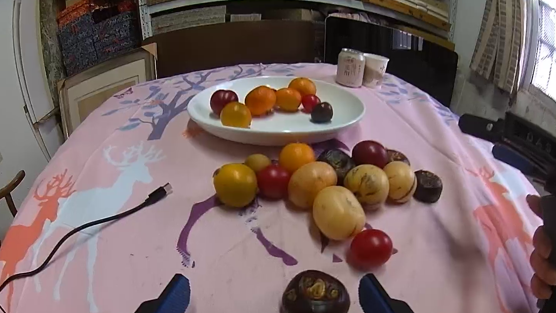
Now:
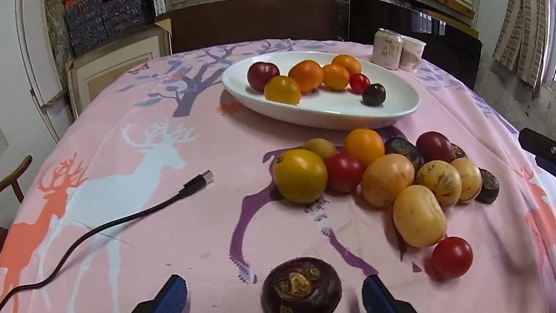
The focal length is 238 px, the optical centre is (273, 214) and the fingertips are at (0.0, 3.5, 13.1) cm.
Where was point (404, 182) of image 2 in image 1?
[321, 184]
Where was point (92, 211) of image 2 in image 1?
[77, 216]
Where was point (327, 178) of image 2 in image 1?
[257, 186]
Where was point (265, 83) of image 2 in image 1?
[221, 109]
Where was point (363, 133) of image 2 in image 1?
[294, 147]
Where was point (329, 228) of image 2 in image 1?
[257, 227]
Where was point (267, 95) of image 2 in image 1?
[222, 120]
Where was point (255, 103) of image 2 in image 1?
[211, 127]
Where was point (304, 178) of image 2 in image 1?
[235, 186]
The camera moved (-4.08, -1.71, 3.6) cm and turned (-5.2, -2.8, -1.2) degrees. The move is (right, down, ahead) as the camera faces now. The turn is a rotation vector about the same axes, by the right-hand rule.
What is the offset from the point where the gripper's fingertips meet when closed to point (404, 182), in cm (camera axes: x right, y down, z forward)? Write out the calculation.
Same point in image 1: (321, 184)
Lens distortion: too large to triangulate
Depth ~ 14.2 cm
Right of the camera ~ 8.9 cm
Down from the camera ~ -2.2 cm
From the fingertips = (right, down, depth) - fingertips = (8.9, -2.2, 14.2) - (0.0, 3.5, 13.1) = (8.9, -5.7, 1.1) cm
Between the fingers? no
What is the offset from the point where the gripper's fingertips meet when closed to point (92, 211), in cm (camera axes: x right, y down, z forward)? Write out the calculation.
Same point in image 1: (77, 216)
Lens distortion: significant, but it mostly cancels in the depth
Corrected for the turn = (77, 216) rotated by (5.2, 2.8, 1.2) degrees = (95, 191)
Shift in y = 191 - 211 = -20 px
Pixels from centre = 191 - 214 = -23 px
Depth = (focal length * move down - pixels from centre * move ahead) / shift = (238 * (-1.71) - (-23) * 3.6) / (-20) = (-406.98 - (-82.8)) / (-20) = -324.18 / (-20) = 16.2 cm
Right of the camera ~ -15.7 cm
Down from the camera ~ -0.3 cm
From the fingertips = (right, down, depth) - fingertips = (-15.7, -0.3, 16.2) - (0.0, 3.5, 13.1) = (-15.7, -3.8, 3.1) cm
Between the fingers? no
